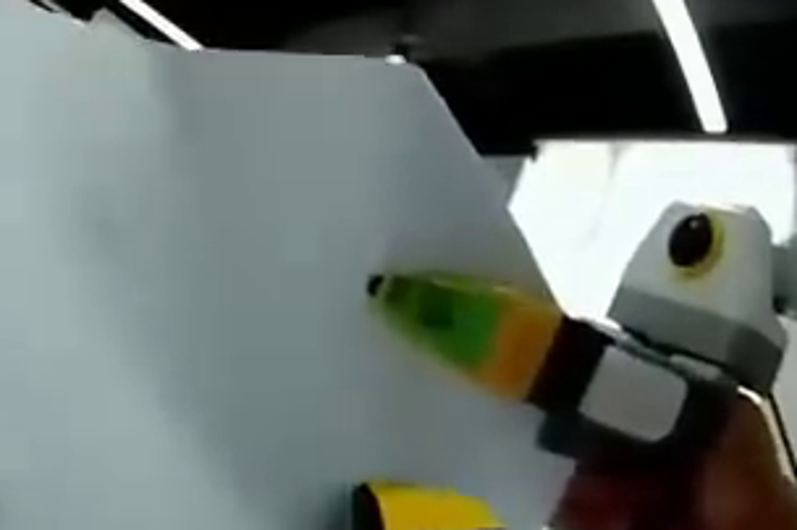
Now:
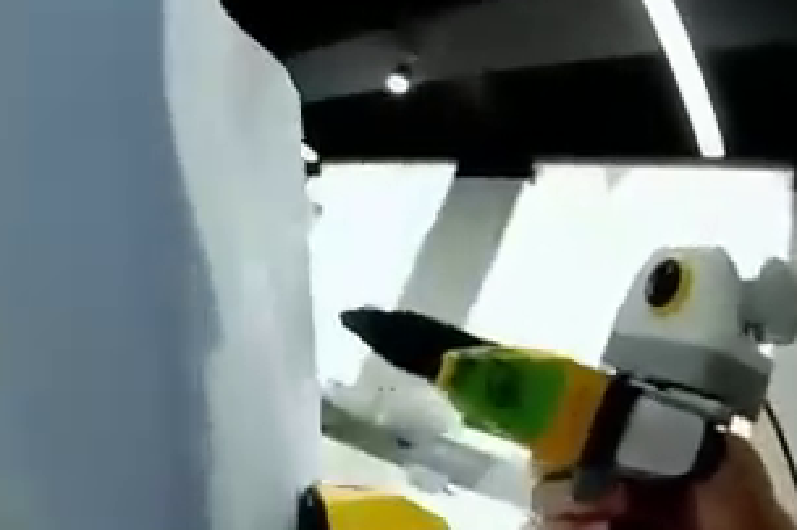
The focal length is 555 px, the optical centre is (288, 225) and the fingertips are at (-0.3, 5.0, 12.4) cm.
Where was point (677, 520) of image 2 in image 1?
[686, 495]
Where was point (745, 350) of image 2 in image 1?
[768, 323]
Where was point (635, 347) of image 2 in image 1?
[648, 307]
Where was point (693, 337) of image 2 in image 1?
[718, 305]
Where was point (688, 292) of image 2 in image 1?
[719, 255]
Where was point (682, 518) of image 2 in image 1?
[690, 492]
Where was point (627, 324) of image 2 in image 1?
[641, 281]
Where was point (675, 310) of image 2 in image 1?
[702, 274]
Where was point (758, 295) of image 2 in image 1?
[790, 264]
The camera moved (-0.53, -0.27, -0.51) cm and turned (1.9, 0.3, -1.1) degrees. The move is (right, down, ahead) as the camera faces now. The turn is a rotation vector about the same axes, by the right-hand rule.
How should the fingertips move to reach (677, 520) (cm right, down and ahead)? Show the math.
Match in image 1: (686, 495)
Lens distortion: too large to triangulate
Depth ≈ 15.7 cm
Right of the camera ≈ 15.6 cm
Down from the camera ≈ 11.8 cm
Offset = (right, down, depth) - fingertips = (15.6, 11.8, 15.7) - (-0.3, 5.0, 12.4) = (15.9, 6.8, 3.3) cm
Between the fingers? no
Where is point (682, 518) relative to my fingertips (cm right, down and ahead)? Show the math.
Match in image 1: (690, 492)
Lens distortion: too large to triangulate
Depth ≈ 15.6 cm
Right of the camera ≈ 15.8 cm
Down from the camera ≈ 11.7 cm
Offset = (right, down, depth) - fingertips = (15.8, 11.7, 15.6) - (-0.3, 5.0, 12.4) = (16.1, 6.7, 3.2) cm
Between the fingers? no
